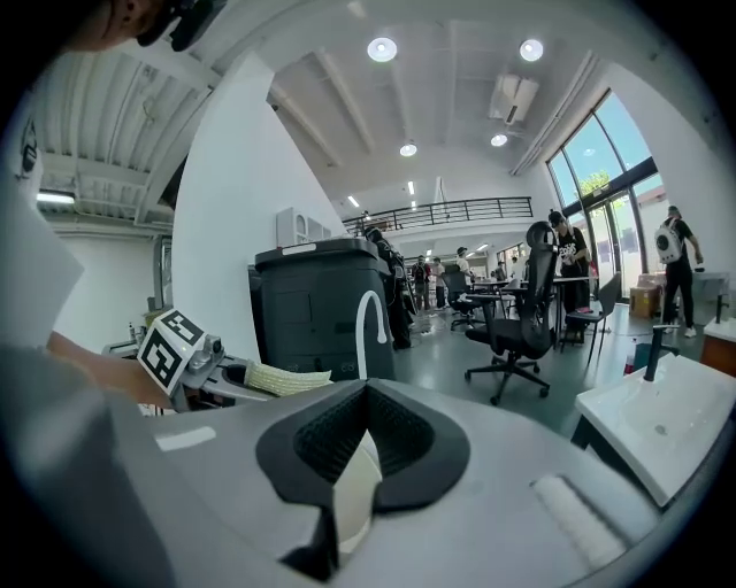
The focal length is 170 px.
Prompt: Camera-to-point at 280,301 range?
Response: approx. 0.63 m

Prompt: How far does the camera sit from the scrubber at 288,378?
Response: approx. 0.20 m

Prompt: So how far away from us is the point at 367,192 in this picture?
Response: approx. 5.60 m

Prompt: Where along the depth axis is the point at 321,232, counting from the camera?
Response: approx. 2.43 m

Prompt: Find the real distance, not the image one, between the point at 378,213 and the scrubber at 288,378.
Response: approx. 6.30 m

